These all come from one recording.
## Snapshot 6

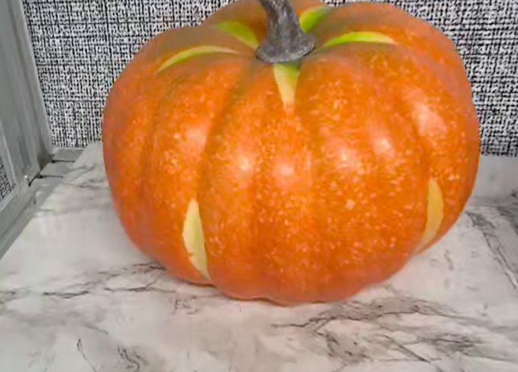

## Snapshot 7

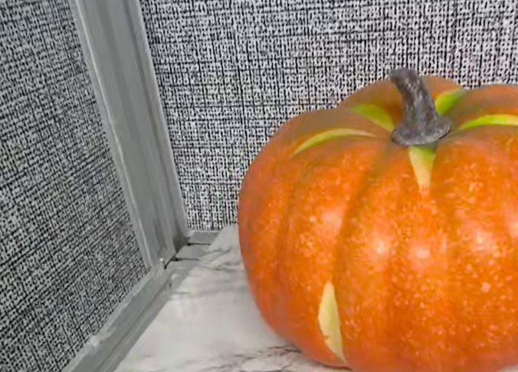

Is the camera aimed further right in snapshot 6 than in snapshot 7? Yes.
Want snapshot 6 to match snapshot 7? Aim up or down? Up.
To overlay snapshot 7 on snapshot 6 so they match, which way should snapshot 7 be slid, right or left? Left.
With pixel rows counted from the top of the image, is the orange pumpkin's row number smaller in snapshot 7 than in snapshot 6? No.
